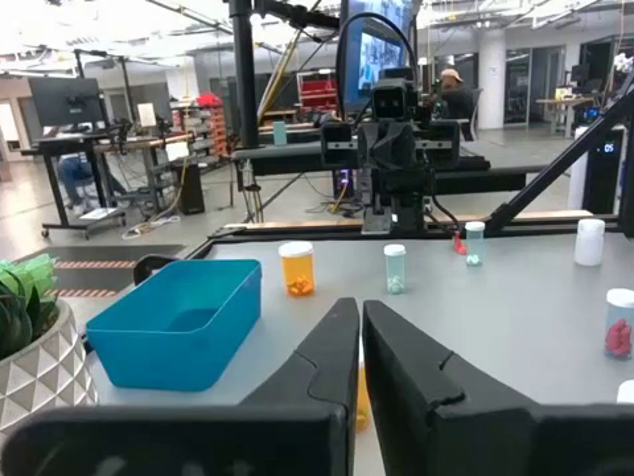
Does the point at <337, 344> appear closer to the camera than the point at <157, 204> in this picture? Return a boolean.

True

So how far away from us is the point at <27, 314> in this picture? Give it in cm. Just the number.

26

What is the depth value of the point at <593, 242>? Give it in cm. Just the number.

47

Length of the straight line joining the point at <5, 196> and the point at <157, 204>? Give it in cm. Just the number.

160

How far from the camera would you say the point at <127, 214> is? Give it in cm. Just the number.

346

